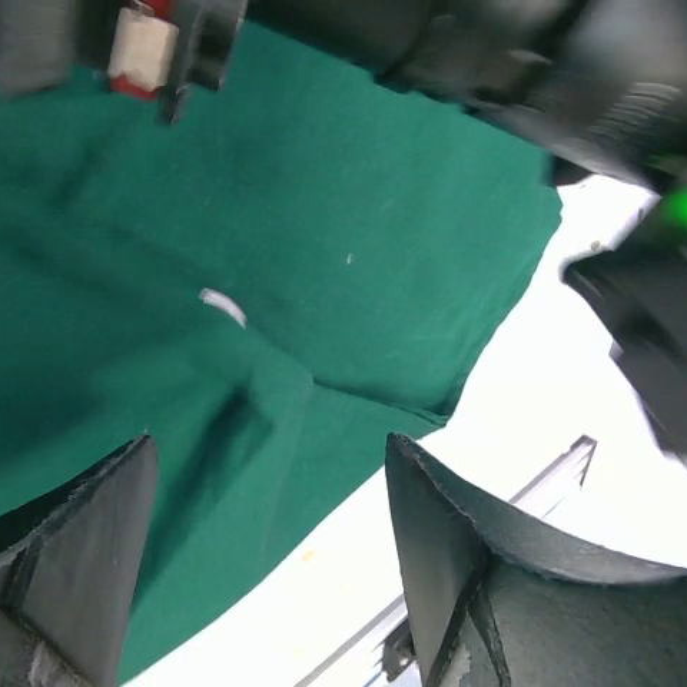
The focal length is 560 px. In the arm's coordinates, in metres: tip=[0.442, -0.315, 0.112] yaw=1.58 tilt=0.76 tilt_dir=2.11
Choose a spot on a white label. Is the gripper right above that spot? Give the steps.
White label: at (145, 39)
Going straight down, the gripper lands at: (173, 362)
Gap right in the picture ≈ -0.028 m
Gap up in the picture ≈ 0.093 m
Picture right, in the arm's axes = (cos(yaw), sin(yaw)) = (cos(1.58), sin(1.58)) = (-0.009, 1.000)
Picture up, in the arm's axes = (-sin(yaw), cos(yaw)) = (-1.000, -0.009)
Move = gap right * picture right + gap up * picture up = -0.028 * (-0.009, 1.000) + 0.093 * (-1.000, -0.009) = (-0.093, -0.029) m
New position = tip + move = (0.442, -0.315) + (-0.093, -0.029) = (0.349, -0.344) m
Distance to move = sqrt((-0.093)^2 + (-0.029)^2) = 0.097 m
Lined up (within 0.02 m)? 0.097 >= 0.02, so no
